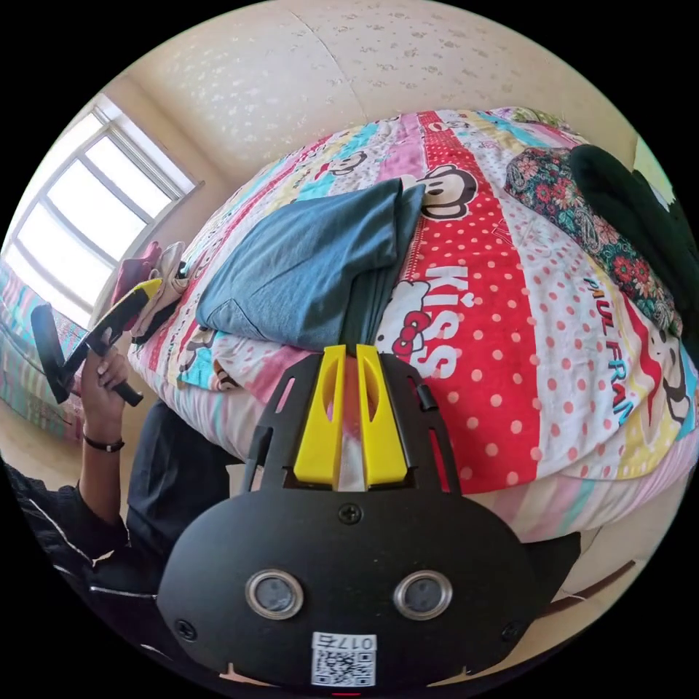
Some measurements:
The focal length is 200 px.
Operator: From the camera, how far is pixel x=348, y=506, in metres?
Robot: 0.047 m
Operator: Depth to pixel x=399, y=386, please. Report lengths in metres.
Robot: 0.091 m
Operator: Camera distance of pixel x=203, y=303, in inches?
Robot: 10.9 in
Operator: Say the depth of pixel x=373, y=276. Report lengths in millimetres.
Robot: 192 mm
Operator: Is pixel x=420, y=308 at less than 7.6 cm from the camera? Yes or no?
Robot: No
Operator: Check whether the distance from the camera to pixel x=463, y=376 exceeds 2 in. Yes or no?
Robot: Yes
